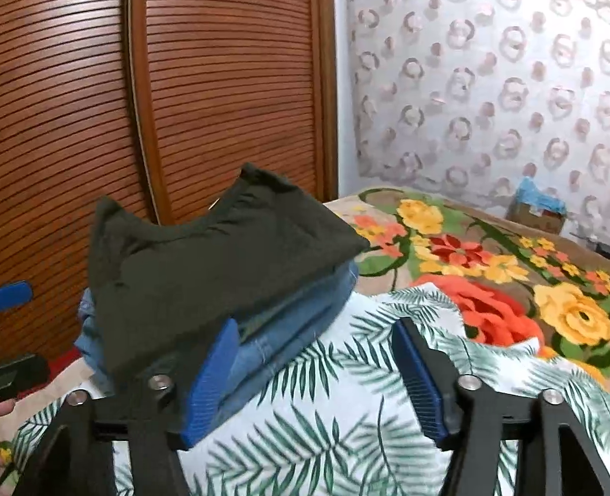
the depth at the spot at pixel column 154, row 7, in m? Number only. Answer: 0.534
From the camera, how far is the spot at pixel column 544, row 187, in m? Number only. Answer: 1.350
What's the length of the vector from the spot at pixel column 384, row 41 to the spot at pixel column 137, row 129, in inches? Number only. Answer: 65.9
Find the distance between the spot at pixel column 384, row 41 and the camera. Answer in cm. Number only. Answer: 160.6
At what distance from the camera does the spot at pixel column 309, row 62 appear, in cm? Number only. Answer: 102.5
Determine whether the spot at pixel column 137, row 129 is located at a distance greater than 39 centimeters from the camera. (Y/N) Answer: Y
